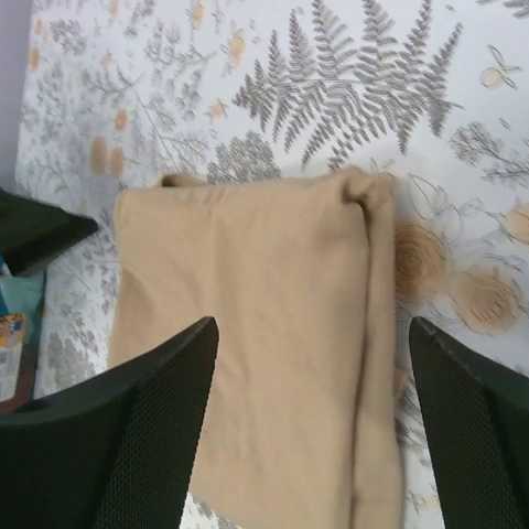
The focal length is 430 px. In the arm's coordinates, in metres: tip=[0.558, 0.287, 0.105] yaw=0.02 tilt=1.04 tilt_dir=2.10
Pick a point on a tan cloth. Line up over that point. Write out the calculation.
Tan cloth: pixel (285, 259)
Going straight down, the gripper lands at: (421, 306)
Error right in the picture ≈ -0.060 m
Error up in the picture ≈ 0.023 m
Picture right, in the arm's axes = (cos(yaw), sin(yaw)) = (cos(0.02), sin(0.02)) = (1.000, 0.020)
Picture up, in the arm's axes = (-sin(yaw), cos(yaw)) = (-0.020, 1.000)
Move = error right · picture right + error up · picture up = -0.060 · (1.000, 0.020) + 0.023 · (-0.020, 1.000) = (-0.060, 0.022) m
New position = tip + move = (0.558, 0.287) + (-0.060, 0.022) = (0.498, 0.309) m
Length of the move = √((-0.060)² + 0.022²) = 0.064 m
Lined up before the move (within 0.02 m)? 0.064 ≥ 0.02, so no
